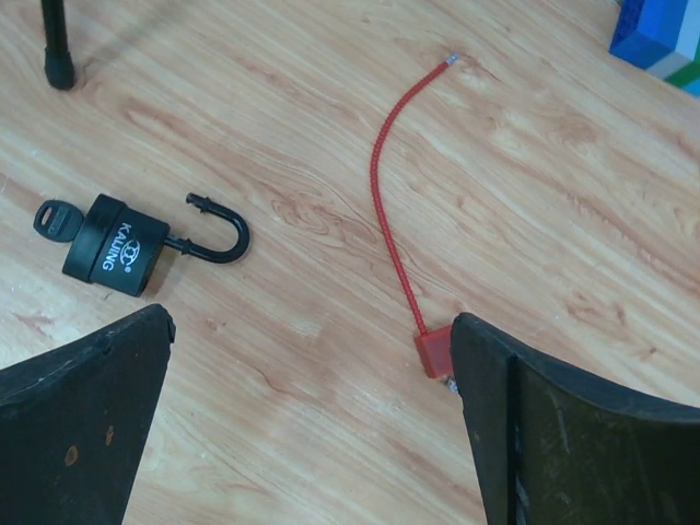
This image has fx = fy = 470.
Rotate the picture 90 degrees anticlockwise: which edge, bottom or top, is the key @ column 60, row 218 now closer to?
bottom
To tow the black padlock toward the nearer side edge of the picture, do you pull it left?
yes
